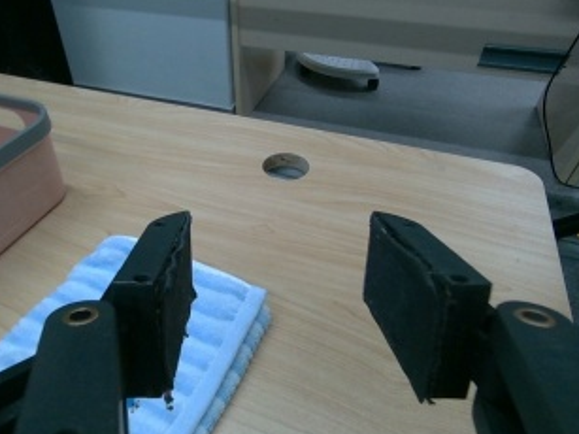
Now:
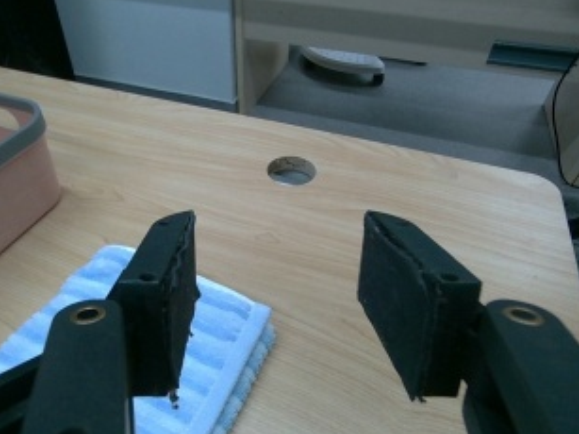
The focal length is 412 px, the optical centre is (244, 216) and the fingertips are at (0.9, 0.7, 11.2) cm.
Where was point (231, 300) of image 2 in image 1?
[228, 284]
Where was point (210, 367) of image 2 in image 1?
[209, 345]
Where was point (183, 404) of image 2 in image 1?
[184, 379]
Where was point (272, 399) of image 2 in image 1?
[268, 374]
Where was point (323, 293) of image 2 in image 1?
[316, 278]
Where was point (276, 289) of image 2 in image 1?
[271, 275]
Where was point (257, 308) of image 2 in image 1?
[253, 291]
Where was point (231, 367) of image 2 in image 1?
[229, 344]
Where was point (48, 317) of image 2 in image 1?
[50, 309]
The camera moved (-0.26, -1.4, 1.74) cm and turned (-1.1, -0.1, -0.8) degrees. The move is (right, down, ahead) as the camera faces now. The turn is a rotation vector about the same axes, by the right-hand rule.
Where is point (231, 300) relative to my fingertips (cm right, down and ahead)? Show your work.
Same point in image 1: (228, 284)
Lens distortion: small
With the camera's turn undone = (228, 284) rotated by (1.1, 0.1, 0.8) degrees = (228, 276)
Parallax in y = 276 − 300 = -24 px
Pixels from centre = 276 − 216 = 60 px
Depth = (focal length × move down − pixels from centre × move ahead) ÷ parallax = (412 × (-1.4) − 60 × 1.74) ÷ (-24) = (-576.8 − 104.4) ÷ (-24) = -681.2 ÷ (-24) = 28.4 cm
Right of the camera = (x − centre x) × depth ÷ focal length = (231 − 244) × 28.4 ÷ 412 = -0.9 cm
Down from the camera = (y − centre y) × depth ÷ focal length = (300 − 216) × 28.4 ÷ 412 = 5.8 cm
Offset = (right, down, depth) − fingertips = (-0.9, 5.8, 28.4) − (0.9, 0.7, 11.2) = (-1.8, 5.1, 17.2) cm
Would closing now pinch that exact spot? no
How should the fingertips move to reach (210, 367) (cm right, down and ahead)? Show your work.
Same point in image 1: (209, 345)
Lens distortion: small
With the camera's turn undone = (209, 345) rotated by (1.1, 0.1, 0.8) degrees = (208, 336)
Parallax in y = 336 − 367 = -31 px
Pixels from centre = 336 − 216 = 120 px
Depth = (focal length × move down − pixels from centre × move ahead) ÷ parallax = (412 × (-1.4) − 120 × 1.74) ÷ (-31) = (-576.8 − 208.8) ÷ (-31) = -785.6 ÷ (-31) = 25.3 cm
Right of the camera = (x − centre x) × depth ÷ focal length = (210 − 244) × 25.3 ÷ 412 = -2.1 cm
Down from the camera = (y − centre y) × depth ÷ focal length = (367 − 216) × 25.3 ÷ 412 = 9.3 cm
Offset = (right, down, depth) − fingertips = (-2.1, 9.3, 25.3) − (0.9, 0.7, 11.2) = (-3.0, 8.6, 14.1) cm
Would closing now pinch that exact spot? no
